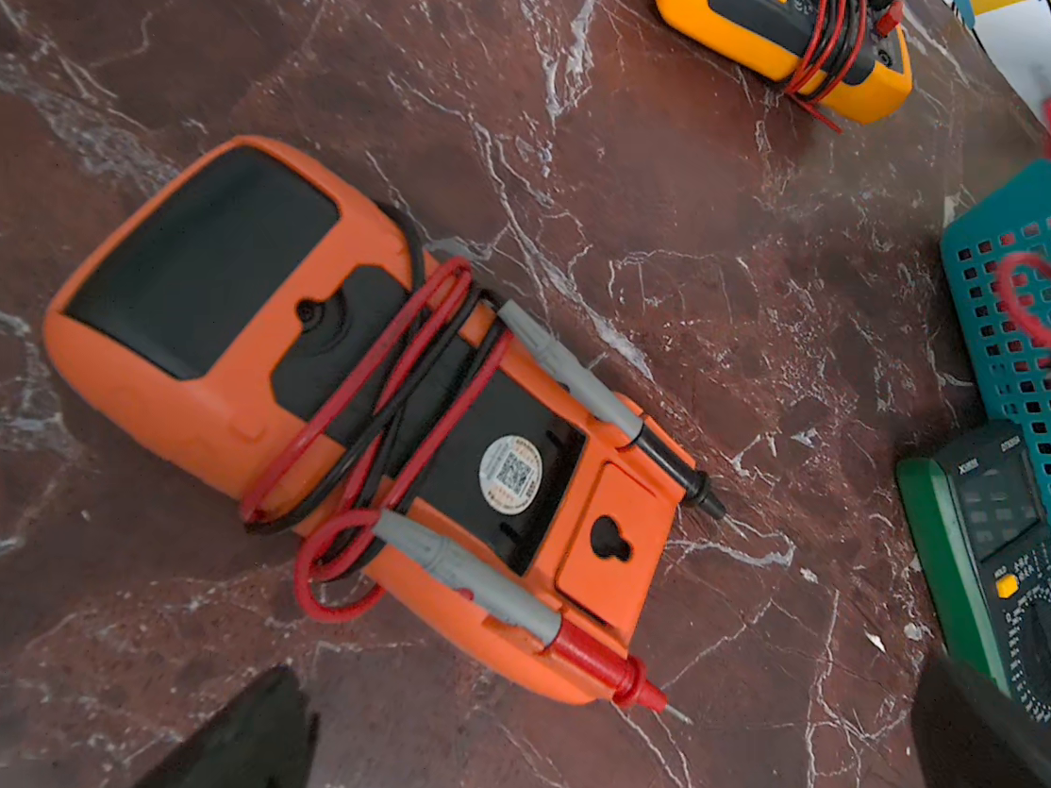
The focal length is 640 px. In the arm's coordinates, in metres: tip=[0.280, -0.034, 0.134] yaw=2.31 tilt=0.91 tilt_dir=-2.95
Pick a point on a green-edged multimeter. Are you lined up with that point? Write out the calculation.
Green-edged multimeter: pixel (977, 523)
Where the gripper would land, going straight down: (426, 615)
Offset right in the image ≈ 0.268 m
Offset up in the image ≈ 0.021 m
Image right, in the arm's axes = (cos(yaw), sin(yaw)) = (cos(2.31), sin(2.31)) = (-0.674, 0.739)
Image up, in the arm's axes = (-sin(yaw), cos(yaw)) = (-0.739, -0.674)
Move = offset right × image right + offset up × image up = 0.268 × (-0.674, 0.739) + 0.021 × (-0.739, -0.674) = (-0.196, 0.184) m
Target = tip + move = (0.280, -0.034) + (-0.196, 0.184) = (0.084, 0.150) m
Length of the move = √((-0.196)² + 0.184²) = 0.269 m
Lined up (within 0.02 m)? 0.269 ≥ 0.02, so no
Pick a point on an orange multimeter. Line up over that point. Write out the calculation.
Orange multimeter: pixel (229, 306)
Where the gripper would land, going straight down: (426, 615)
Offset right in the image ≈ -0.055 m
Offset up in the image ≈ 0.068 m
Image right, in the arm's axes = (cos(yaw), sin(yaw)) = (cos(2.31), sin(2.31)) = (-0.674, 0.739)
Image up, in the arm's axes = (-sin(yaw), cos(yaw)) = (-0.739, -0.674)
Move = offset right × image right + offset up × image up = -0.055 × (-0.674, 0.739) + 0.068 × (-0.739, -0.674) = (-0.013, -0.086) m
Target = tip + move = (0.280, -0.034) + (-0.013, -0.086) = (0.267, -0.120) m
Length of the move = √((-0.013)² + (-0.086)²) = 0.087 m
Already lined up (within 0.02 m)? 0.087 ≥ 0.02, so no
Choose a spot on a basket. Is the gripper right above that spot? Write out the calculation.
Basket: pixel (1027, 208)
Where the gripper would land, going straight down: (426, 615)
Offset right in the image ≈ 0.286 m
Offset up in the image ≈ 0.167 m
Image right, in the arm's axes = (cos(yaw), sin(yaw)) = (cos(2.31), sin(2.31)) = (-0.674, 0.739)
Image up, in the arm's axes = (-sin(yaw), cos(yaw)) = (-0.739, -0.674)
Move = offset right × image right + offset up × image up = 0.286 × (-0.674, 0.739) + 0.167 × (-0.739, -0.674) = (-0.316, 0.099) m
Target = tip + move = (0.280, -0.034) + (-0.316, 0.099) = (-0.036, 0.065) m
Length of the move = √((-0.316)² + 0.099²) = 0.331 m
Lined up (within 0.02 m)? 0.331 ≥ 0.02, so no
